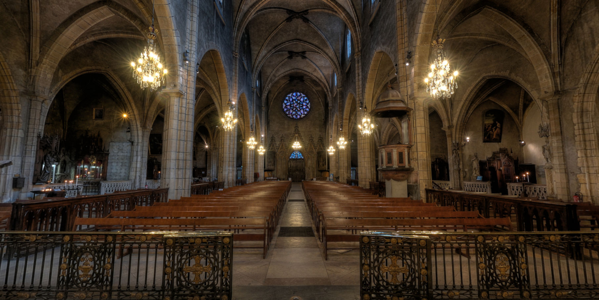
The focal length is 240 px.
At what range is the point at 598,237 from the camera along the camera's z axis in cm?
289

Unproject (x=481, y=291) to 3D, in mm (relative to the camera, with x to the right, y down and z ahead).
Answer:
(2050, 1594, 2727)

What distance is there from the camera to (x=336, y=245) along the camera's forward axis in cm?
520

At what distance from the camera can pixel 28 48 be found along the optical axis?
10.1m

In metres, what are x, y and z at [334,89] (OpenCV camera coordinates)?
(4.01, -6.92, 27.84)

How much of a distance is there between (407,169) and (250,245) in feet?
20.5

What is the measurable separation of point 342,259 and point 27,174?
1346 cm

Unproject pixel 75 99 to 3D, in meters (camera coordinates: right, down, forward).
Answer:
(-16.72, -3.76, 18.09)

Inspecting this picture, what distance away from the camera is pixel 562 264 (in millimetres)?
4078

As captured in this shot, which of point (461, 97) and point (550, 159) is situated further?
point (461, 97)

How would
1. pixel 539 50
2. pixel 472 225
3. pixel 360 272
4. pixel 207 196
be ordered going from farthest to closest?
pixel 539 50 > pixel 207 196 > pixel 472 225 > pixel 360 272

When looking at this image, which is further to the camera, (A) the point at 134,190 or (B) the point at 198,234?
(A) the point at 134,190

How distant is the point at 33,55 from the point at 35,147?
12.8ft

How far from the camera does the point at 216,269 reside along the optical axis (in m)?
2.74

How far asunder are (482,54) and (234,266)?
18160 mm

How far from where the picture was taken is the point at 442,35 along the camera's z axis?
10891 mm

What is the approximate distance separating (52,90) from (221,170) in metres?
9.95

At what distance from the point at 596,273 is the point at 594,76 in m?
8.91

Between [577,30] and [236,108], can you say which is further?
[236,108]

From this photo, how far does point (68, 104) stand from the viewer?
18.0m

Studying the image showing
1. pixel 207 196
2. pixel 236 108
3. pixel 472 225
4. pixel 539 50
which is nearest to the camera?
pixel 472 225

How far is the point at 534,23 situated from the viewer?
10.2m

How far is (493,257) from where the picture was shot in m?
3.13
